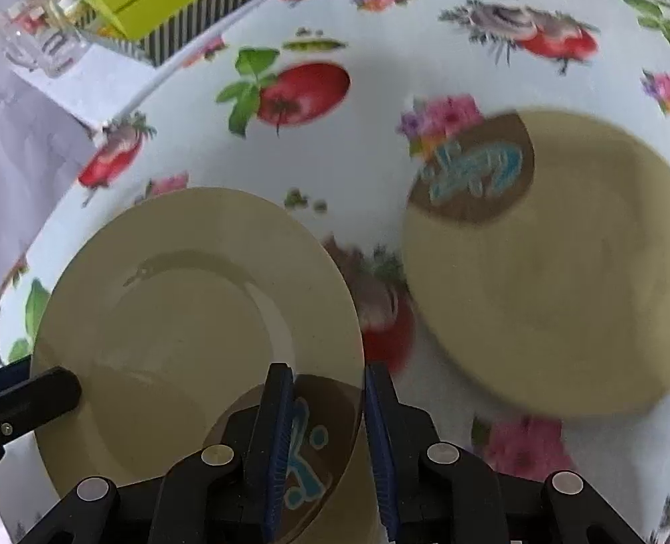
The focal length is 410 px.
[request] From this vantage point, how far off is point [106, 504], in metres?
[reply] Somewhere near 0.059 m.
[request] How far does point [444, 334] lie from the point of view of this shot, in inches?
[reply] 5.8 in or so.
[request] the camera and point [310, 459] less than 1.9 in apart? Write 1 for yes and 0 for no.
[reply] 0
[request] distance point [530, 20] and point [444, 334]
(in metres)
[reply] It's about 0.255 m.
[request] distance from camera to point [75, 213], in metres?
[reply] It's roughly 0.273 m from the lens.
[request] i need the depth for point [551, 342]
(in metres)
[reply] I'd say 0.144 m.
